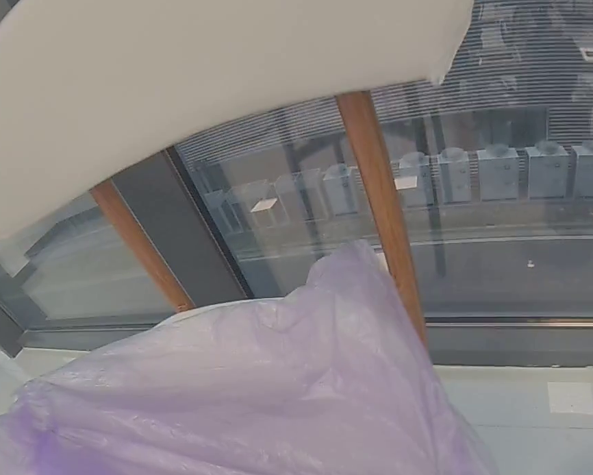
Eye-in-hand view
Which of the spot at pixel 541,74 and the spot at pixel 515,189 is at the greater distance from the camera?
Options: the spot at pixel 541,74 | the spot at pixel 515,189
the spot at pixel 515,189
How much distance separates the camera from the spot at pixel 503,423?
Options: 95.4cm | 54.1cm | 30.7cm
54.1cm
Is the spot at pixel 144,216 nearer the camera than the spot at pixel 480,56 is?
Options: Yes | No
No
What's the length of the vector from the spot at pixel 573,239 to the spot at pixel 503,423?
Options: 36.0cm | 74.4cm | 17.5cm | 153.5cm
36.0cm
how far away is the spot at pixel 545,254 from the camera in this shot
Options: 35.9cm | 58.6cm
58.6cm
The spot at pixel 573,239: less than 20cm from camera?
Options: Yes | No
No
